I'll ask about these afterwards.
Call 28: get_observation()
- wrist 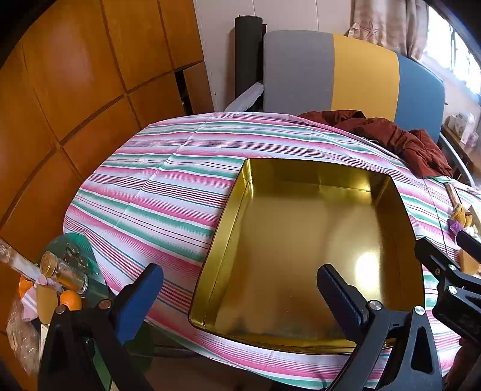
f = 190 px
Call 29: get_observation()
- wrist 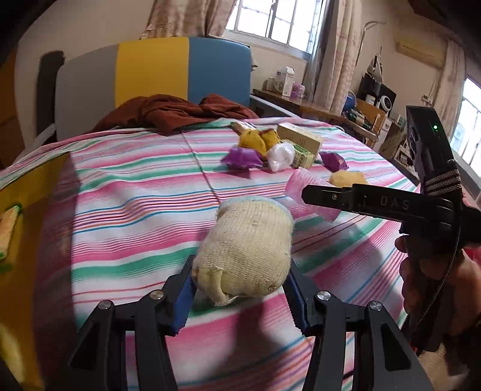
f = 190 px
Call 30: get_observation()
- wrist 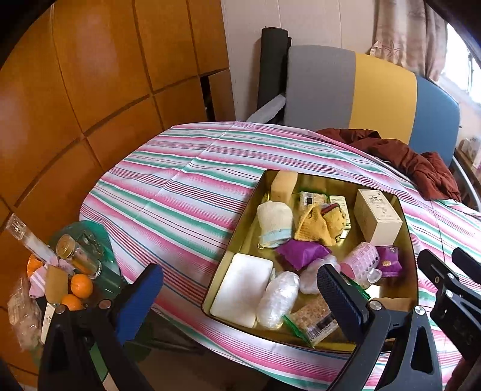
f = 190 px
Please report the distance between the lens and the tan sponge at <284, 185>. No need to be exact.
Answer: Somewhere near 299 millimetres.
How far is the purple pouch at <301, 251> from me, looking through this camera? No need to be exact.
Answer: Estimated at 229 millimetres.
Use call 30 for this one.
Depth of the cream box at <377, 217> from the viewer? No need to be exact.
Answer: The depth is 213 millimetres.
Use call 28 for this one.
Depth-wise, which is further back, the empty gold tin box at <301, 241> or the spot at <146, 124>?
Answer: the spot at <146, 124>
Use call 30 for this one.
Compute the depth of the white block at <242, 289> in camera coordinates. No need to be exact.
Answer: Depth: 222 millimetres.
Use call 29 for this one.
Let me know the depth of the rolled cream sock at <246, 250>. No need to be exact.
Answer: 90 millimetres from the camera.
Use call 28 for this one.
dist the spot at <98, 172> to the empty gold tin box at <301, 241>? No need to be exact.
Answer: Approximately 636 millimetres.
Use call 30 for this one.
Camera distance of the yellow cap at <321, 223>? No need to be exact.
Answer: The yellow cap at <321, 223> sits about 226 millimetres away.
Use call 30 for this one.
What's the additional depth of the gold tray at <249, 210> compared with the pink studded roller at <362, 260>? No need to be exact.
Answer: It's 89 millimetres farther away.
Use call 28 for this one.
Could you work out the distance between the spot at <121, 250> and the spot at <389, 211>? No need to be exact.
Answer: About 477 millimetres, straight-line.
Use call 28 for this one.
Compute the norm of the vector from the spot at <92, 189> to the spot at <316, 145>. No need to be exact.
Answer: They're about 635 millimetres apart.
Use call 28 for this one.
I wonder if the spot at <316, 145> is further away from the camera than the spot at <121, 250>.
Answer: yes
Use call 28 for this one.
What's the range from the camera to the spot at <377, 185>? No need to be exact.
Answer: The camera is 267 millimetres from the spot at <377, 185>.
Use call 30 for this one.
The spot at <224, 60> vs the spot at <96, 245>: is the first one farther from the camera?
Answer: yes
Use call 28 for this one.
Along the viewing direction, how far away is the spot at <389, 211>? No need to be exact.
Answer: The camera is 240 millimetres from the spot at <389, 211>.
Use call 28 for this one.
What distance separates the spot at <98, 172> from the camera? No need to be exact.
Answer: I'd estimate 482 millimetres.
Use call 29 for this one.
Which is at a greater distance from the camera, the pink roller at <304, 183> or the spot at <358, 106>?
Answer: Farther: the spot at <358, 106>
